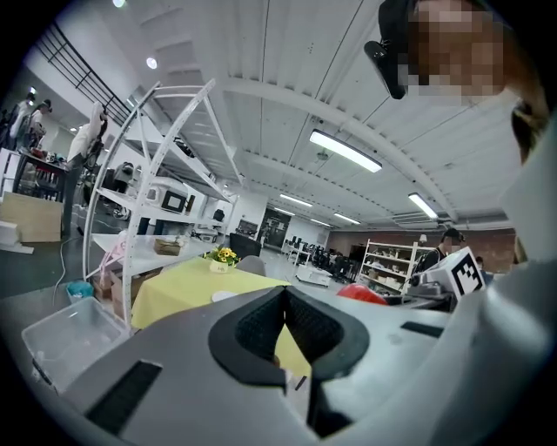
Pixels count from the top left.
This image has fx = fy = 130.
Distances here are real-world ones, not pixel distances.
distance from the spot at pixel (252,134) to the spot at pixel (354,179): 2.5 meters
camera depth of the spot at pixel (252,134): 2.4 meters
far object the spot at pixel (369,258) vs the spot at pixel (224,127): the spot at pixel (369,258)
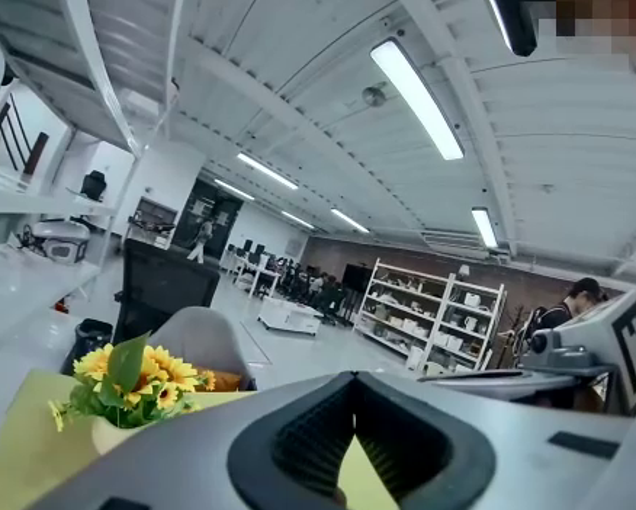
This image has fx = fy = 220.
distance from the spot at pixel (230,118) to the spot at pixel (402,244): 4.1 meters
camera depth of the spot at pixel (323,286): 4.8 meters
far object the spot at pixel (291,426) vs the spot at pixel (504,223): the spot at pixel (504,223)
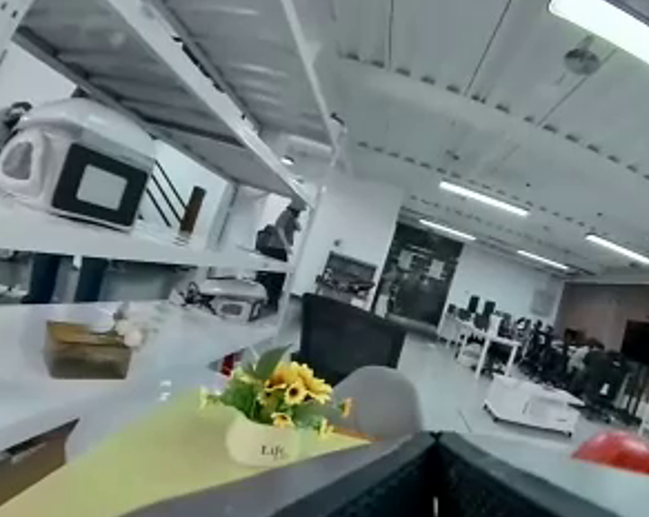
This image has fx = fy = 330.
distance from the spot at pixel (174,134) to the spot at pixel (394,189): 4.3 meters
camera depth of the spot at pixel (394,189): 5.3 meters
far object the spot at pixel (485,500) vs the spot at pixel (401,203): the spot at pixel (401,203)
